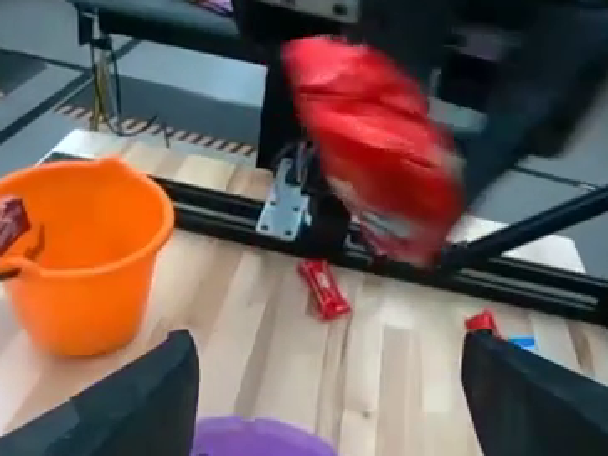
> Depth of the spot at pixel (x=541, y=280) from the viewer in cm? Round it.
69
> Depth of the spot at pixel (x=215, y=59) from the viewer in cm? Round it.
349
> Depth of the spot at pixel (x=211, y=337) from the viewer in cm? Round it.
54
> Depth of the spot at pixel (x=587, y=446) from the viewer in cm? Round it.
7
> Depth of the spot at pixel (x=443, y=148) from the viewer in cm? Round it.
15
